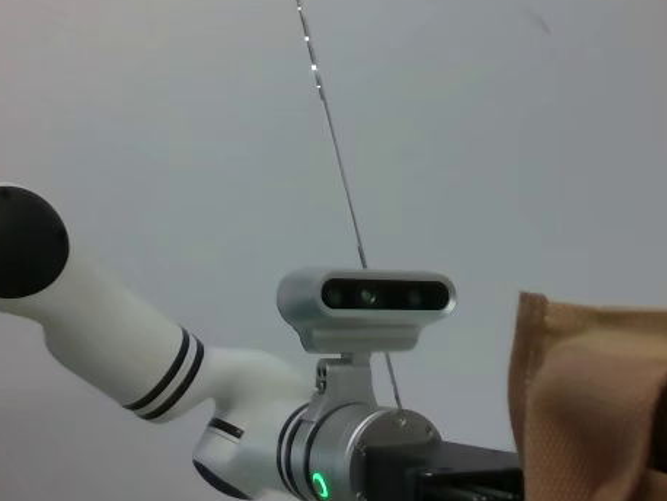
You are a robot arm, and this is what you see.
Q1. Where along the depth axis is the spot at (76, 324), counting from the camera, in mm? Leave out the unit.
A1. 551

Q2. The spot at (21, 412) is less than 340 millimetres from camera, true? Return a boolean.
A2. False

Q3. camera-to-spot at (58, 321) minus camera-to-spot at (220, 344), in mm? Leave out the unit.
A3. -316

